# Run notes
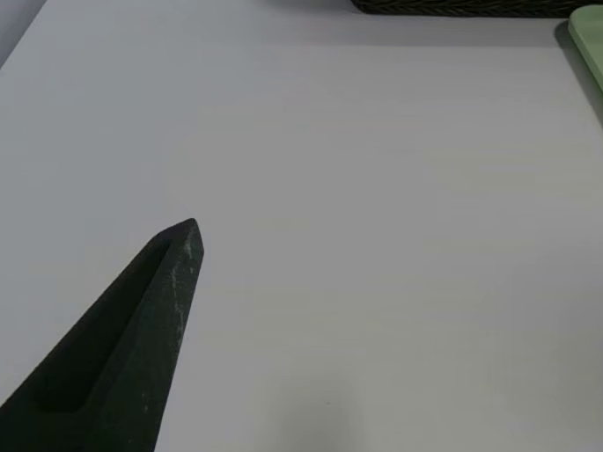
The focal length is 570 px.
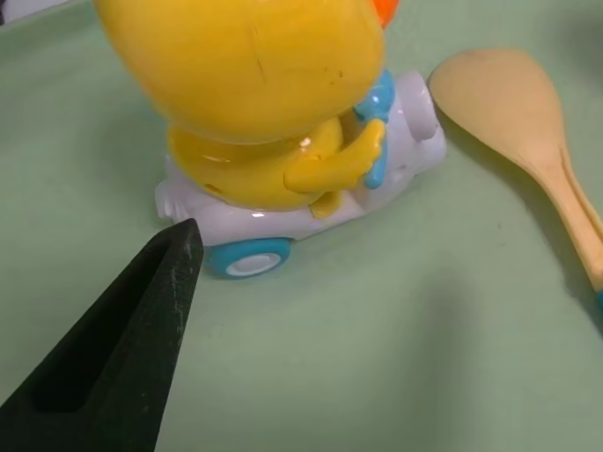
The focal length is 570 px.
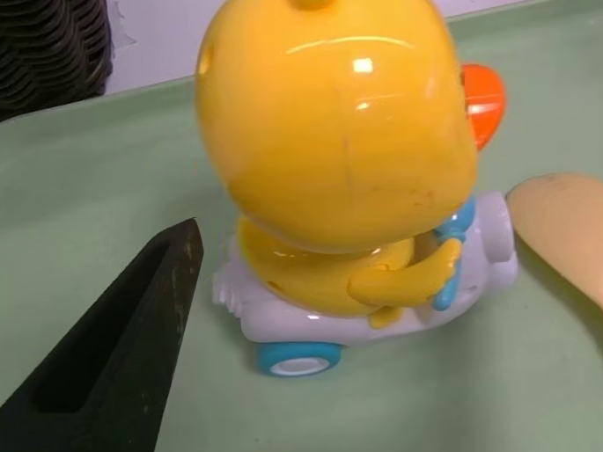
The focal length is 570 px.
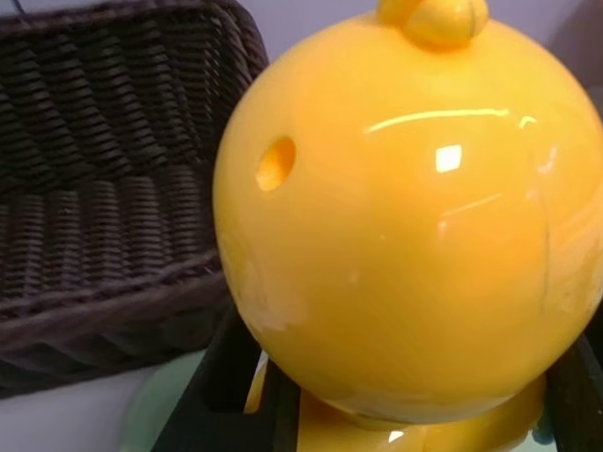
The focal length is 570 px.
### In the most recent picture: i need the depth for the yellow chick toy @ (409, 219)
69 mm.

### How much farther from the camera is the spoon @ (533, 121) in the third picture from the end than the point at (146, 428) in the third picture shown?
97 mm.

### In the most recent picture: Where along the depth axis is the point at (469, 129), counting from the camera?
71 mm.

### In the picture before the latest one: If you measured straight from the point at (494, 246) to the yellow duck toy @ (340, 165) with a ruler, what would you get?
76 mm.

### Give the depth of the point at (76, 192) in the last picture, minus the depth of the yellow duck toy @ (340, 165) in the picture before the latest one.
270 mm.

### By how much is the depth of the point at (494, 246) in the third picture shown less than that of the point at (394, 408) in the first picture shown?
82 mm.

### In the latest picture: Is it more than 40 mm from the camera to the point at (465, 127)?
Yes.

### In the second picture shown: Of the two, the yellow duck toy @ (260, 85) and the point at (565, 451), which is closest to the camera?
The yellow duck toy @ (260, 85).

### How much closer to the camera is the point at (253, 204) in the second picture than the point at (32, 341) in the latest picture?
33 mm.

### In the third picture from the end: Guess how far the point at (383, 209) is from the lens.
196 mm.

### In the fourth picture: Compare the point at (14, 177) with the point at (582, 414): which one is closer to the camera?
The point at (582, 414).

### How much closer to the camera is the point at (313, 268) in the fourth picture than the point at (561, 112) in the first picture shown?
304 mm.

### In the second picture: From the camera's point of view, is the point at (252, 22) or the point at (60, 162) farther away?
The point at (60, 162).

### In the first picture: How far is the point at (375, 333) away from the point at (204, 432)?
87 mm.

